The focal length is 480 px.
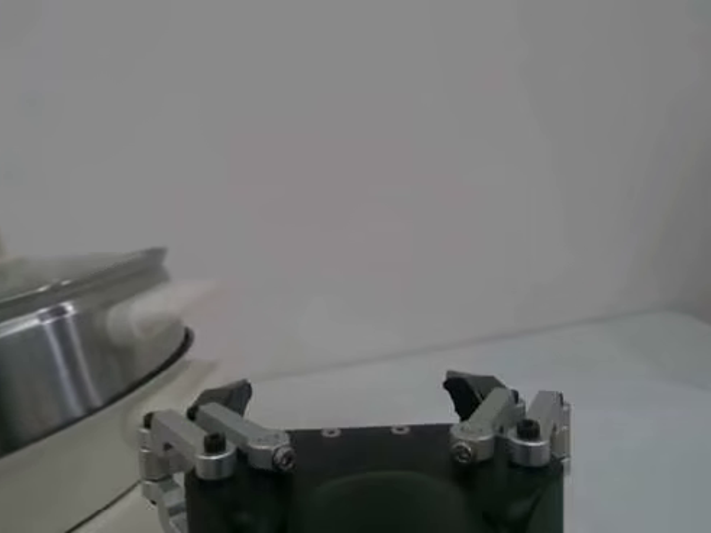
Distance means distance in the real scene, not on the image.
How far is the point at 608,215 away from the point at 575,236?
0.04 m

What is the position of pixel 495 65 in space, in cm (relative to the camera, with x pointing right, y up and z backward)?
(16.1, 23.1, -56.4)

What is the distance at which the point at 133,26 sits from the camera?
578 mm

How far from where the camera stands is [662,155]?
58.0cm

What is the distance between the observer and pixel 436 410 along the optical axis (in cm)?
48.3

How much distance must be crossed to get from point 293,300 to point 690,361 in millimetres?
442

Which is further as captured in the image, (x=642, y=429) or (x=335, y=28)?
(x=335, y=28)

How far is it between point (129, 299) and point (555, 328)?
52.9cm

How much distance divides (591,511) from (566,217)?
378mm

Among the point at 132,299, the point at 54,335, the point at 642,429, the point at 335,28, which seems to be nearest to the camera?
the point at 54,335

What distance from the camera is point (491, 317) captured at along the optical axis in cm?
63.4

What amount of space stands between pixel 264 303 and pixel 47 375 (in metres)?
0.39

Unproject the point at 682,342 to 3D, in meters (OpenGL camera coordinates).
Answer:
(0.348, -0.081, -0.527)

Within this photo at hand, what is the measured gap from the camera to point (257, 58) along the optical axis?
1.894 feet

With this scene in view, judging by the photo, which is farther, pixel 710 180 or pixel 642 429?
pixel 710 180

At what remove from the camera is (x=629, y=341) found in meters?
0.56

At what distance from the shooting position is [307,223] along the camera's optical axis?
24.25 inches

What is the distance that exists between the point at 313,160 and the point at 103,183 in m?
0.29

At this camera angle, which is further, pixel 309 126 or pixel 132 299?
pixel 309 126

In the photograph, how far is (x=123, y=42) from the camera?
22.93 inches

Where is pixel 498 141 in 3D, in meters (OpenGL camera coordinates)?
(0.169, 0.149, -0.583)

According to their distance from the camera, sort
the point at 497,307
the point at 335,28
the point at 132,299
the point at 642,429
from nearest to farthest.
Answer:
the point at 132,299 < the point at 642,429 < the point at 335,28 < the point at 497,307

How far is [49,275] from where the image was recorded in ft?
0.90
